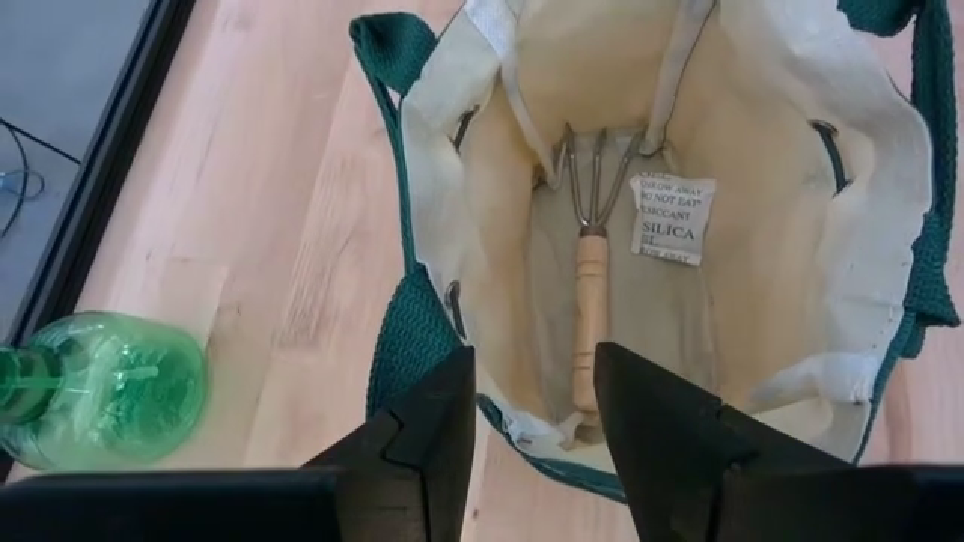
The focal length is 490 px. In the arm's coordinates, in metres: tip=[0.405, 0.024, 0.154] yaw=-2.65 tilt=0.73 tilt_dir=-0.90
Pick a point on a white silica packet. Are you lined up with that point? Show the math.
White silica packet: at (672, 222)
Going straight down, the gripper lands at: (555, 418)
Offset right in the image ≈ 0.067 m
Offset up in the image ≈ 0.096 m
Image right, in the arm's axes = (cos(yaw), sin(yaw)) = (cos(-2.65), sin(-2.65)) = (-0.882, -0.472)
Image up, in the arm's axes = (-sin(yaw), cos(yaw)) = (0.472, -0.882)
Move = offset right × image right + offset up × image up = 0.067 × (-0.882, -0.472) + 0.096 × (0.472, -0.882) = (-0.014, -0.116) m
New position = tip + move = (0.405, 0.024) + (-0.014, -0.116) = (0.391, -0.092) m
Distance to move = √((-0.014)² + (-0.116)²) = 0.117 m
Lined up (within 0.02 m)? 0.117 ≥ 0.02, so no
